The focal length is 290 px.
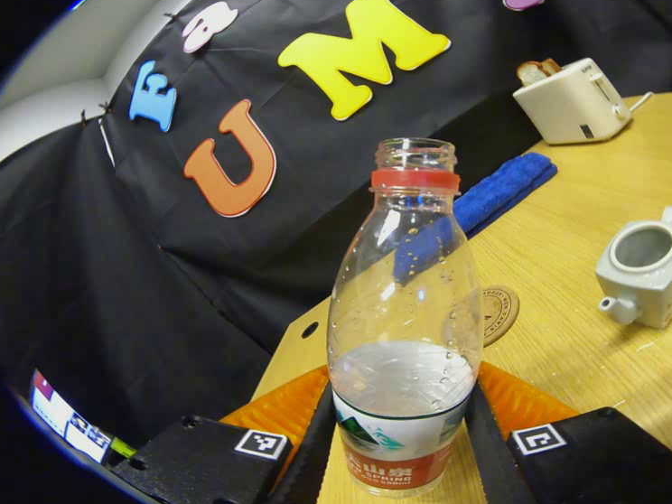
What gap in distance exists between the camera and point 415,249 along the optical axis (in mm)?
84

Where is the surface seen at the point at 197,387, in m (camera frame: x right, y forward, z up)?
(-0.382, 0.603, -0.386)

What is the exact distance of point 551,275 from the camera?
230 mm

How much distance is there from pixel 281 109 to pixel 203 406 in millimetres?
855

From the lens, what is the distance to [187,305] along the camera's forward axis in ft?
2.324

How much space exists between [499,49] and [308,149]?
515 millimetres

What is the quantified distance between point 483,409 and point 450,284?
0.056m

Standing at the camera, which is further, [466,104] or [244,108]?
[244,108]

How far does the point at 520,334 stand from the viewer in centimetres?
20.7

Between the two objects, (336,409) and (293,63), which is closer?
(336,409)

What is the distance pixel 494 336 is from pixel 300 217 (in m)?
0.538

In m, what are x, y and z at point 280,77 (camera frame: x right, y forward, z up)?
(-0.168, 0.582, 0.481)

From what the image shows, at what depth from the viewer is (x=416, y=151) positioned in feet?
0.276

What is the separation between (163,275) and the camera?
70.9cm

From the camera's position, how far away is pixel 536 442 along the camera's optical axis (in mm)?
48

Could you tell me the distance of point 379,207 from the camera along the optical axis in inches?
3.66

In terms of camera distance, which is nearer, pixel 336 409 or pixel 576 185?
pixel 336 409
